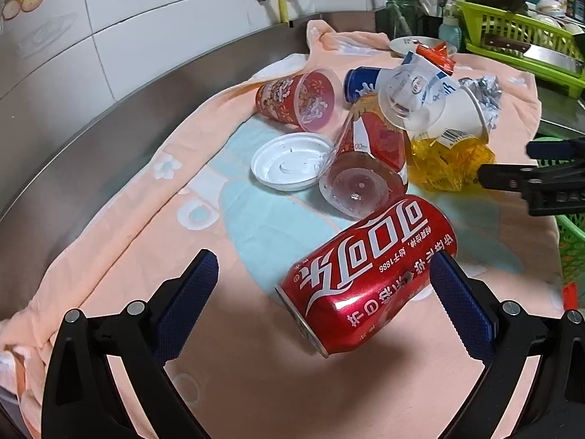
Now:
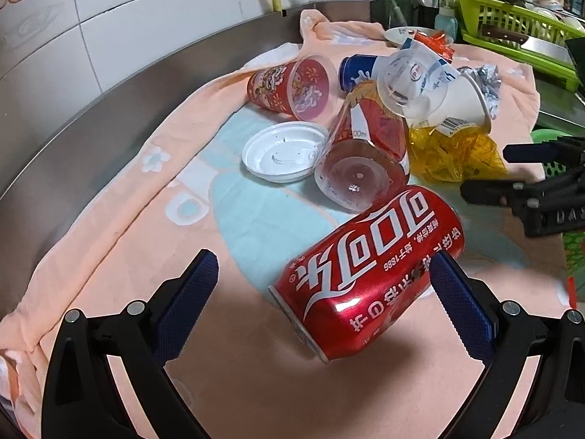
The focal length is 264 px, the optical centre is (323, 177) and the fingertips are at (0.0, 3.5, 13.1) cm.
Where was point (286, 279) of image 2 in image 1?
[290, 279]
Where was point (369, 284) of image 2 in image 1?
[365, 284]
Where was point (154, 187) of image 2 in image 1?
[165, 194]
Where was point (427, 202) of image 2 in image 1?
[421, 211]
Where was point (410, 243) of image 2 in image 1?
[404, 247]
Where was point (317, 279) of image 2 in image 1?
[318, 279]
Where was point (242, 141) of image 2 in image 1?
[251, 151]
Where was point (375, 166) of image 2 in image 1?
[375, 176]
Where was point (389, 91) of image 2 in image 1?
[391, 104]
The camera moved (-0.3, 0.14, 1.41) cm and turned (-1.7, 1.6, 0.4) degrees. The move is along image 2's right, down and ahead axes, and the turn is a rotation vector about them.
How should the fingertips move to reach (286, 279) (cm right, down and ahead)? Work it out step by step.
Same point in image 1: (290, 279)
Lens distortion: small
With the camera's turn undone = (290, 279) rotated by (1.7, -1.6, -0.4) degrees = (284, 271)
Disparity in y = 271 − 279 = -8 px, too small to triangulate
Estimated depth ≈ 12.3 cm
Right of the camera ≈ -1.9 cm
Down from the camera ≈ 5.0 cm
From the fingertips = (right, down, depth) − fingertips = (-1.9, 5.0, 12.3) − (0.0, 3.5, 13.1) = (-1.9, 1.5, -0.8) cm
If I closed now, would that point be between the fingertips? maybe
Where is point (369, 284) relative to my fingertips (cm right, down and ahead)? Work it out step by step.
Same point in image 1: (365, 284)
Lens distortion: small
With the camera's turn undone = (365, 284) rotated by (1.7, -1.6, -0.4) degrees = (358, 274)
Disparity in x = 358 − 369 = -11 px
Pixels from centre = 358 − 323 = 35 px
Depth = (focal length × move right − pixels from centre × move ahead) / disparity = (264 × (-0.3) − 35 × 1.41) / (-11) = (-79.2 − 49.35) / (-11) = -128.55 / (-11) = 11.7 cm
Right of the camera ≈ 2.2 cm
Down from the camera ≈ 5.0 cm
From the fingertips = (right, down, depth) − fingertips = (2.2, 5.0, 11.7) − (0.0, 3.5, 13.1) = (2.2, 1.5, -1.4) cm
If I closed now, would that point be between the fingertips? maybe
